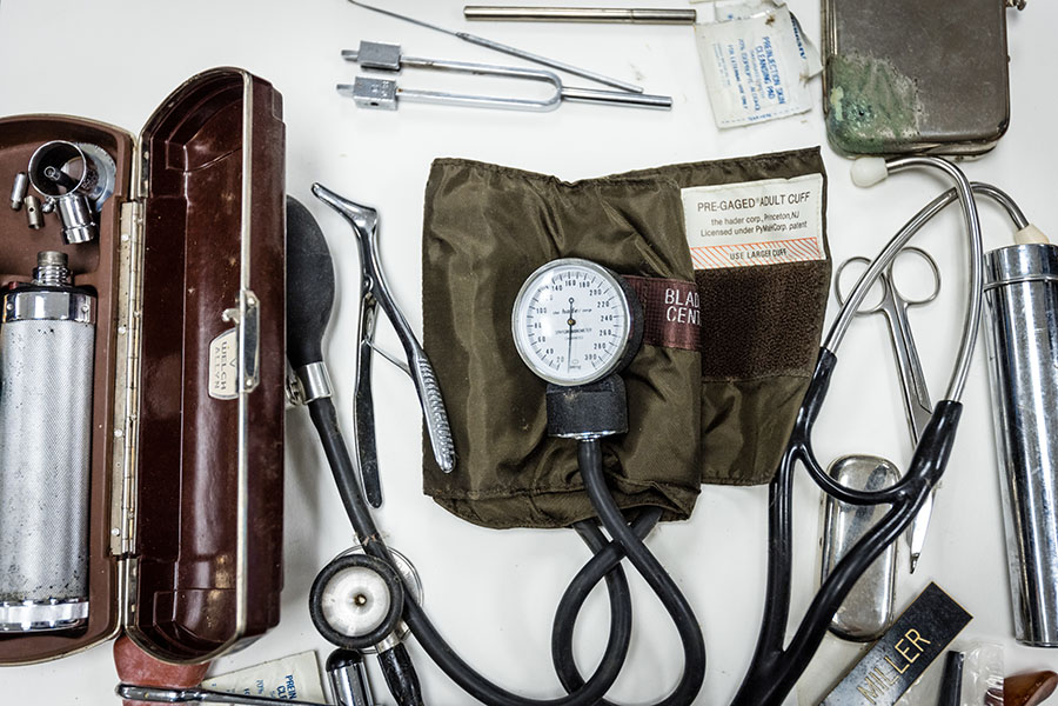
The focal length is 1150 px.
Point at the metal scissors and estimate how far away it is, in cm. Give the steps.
Pixel: (905, 361)
Edge pixels: (894, 258), (912, 571)
Size in pixels = √((912 − 894)² + (571 − 258)²) = 314 px
Actual size ≈ 12.7 cm
Depth = focal length × actual size ÷ size in pixels = 1150 × 12.7 ÷ 314 = 46.5 cm
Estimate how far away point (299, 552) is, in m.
0.46
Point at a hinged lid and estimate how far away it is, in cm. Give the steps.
Pixel: (206, 370)
Edge pixels: (196, 657), (211, 73)
Size in pixels = √((211 − 196)² + (657 − 73)²) = 584 px
Actual size ≈ 21.6 cm
Depth = focal length × actual size ÷ size in pixels = 1150 × 21.6 ÷ 584 = 42.5 cm
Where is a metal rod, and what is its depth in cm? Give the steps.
Pixel: (581, 14)
Edge pixels: (463, 12), (696, 17)
Size in pixels = √((696 − 463)² + (17 − 12)²) = 233 px
Actual size ≈ 10.0 cm
Depth = focal length × actual size ÷ size in pixels = 1150 × 10.0 ÷ 233 = 49.4 cm
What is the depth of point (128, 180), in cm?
43.4
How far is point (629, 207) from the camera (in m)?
0.45
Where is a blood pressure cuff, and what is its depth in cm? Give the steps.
Pixel: (669, 374)
Edge pixels: (443, 385), (828, 265)
Size in pixels = √((828 − 443)² + (385 − 265)²) = 403 px
Actual size ≈ 15.6 cm
Depth = focal length × actual size ÷ size in pixels = 1150 × 15.6 ÷ 403 = 44.5 cm
